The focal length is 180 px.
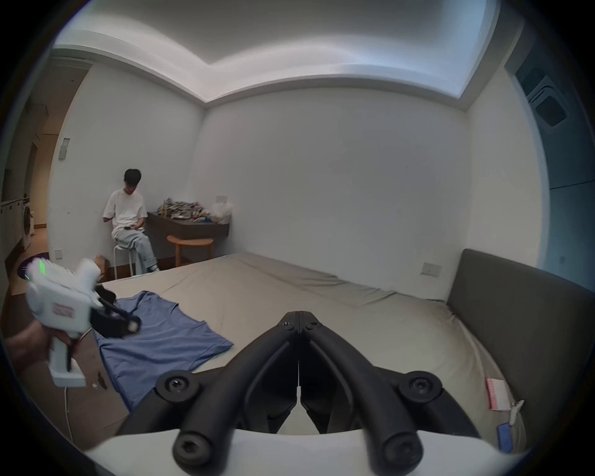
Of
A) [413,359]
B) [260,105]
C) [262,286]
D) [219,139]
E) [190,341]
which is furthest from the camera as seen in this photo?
[219,139]

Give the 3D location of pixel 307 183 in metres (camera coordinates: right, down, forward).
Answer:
(0.092, -0.490, 1.514)

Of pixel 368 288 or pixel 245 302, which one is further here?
pixel 368 288

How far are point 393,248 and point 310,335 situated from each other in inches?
56.57

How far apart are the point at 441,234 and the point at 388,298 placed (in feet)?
2.312

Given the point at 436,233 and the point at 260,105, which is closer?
the point at 436,233

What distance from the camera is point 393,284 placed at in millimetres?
1304

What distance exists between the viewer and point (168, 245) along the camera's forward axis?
1.747 m

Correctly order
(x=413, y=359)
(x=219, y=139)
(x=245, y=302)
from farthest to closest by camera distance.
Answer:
(x=219, y=139)
(x=245, y=302)
(x=413, y=359)

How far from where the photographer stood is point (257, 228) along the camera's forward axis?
5.680ft

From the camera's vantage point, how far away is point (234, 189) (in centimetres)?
181.5

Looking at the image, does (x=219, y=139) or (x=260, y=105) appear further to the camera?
(x=219, y=139)

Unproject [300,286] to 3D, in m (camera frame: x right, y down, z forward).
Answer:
(0.018, 0.325, 1.163)

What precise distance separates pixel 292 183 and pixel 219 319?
1.280 m

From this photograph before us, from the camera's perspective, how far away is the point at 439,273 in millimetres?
1148

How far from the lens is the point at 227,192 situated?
6.080 ft

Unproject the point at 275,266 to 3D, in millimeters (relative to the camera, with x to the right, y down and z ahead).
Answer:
(-186, 235, 1478)

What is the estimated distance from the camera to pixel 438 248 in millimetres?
1149

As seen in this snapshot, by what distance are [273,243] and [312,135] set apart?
3.592 ft

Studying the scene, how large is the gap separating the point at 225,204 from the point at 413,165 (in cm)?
189.4

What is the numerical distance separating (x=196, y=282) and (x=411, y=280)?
5.186 ft

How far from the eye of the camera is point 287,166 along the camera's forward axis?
5.163 ft

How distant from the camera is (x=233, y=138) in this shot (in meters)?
1.796
